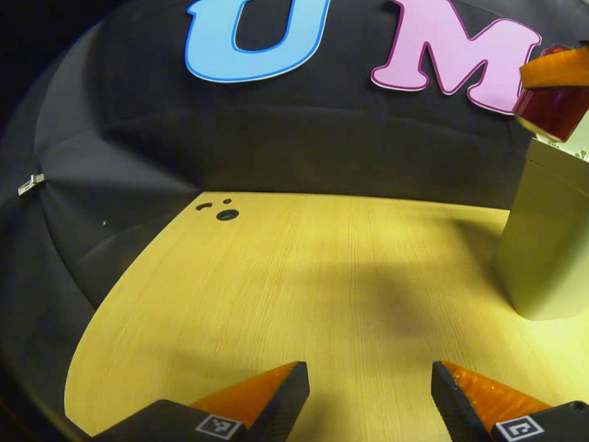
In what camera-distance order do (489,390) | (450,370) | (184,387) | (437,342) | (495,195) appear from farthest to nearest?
(495,195), (437,342), (184,387), (450,370), (489,390)

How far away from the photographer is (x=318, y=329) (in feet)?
1.061

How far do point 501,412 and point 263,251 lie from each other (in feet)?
1.511

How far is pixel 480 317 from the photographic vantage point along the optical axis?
299mm

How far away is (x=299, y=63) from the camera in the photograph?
453 millimetres

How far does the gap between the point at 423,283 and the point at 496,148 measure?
0.425m

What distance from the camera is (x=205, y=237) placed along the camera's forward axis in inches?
21.73

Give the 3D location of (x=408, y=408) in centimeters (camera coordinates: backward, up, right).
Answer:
(-19.9, -22.7, 10.3)

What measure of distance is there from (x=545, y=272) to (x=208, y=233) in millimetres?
623

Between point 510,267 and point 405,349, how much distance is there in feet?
0.827

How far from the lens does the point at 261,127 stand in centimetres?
57.3

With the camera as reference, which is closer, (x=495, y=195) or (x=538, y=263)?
(x=538, y=263)

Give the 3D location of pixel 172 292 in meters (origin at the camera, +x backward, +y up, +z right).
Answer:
(-0.401, -0.122, -0.214)

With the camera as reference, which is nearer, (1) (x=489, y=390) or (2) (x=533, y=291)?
(1) (x=489, y=390)

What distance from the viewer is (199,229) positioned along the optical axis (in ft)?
1.907

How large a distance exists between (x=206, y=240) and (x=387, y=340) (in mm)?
409

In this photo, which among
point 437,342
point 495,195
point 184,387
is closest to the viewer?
point 184,387

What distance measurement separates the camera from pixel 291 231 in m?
0.557

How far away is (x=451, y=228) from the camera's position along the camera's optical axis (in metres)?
0.545

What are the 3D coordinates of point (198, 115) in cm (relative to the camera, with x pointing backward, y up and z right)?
(-55.9, 27.8, -24.5)

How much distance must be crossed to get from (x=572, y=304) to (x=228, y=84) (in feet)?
2.654

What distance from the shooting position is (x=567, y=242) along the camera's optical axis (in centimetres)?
20.0
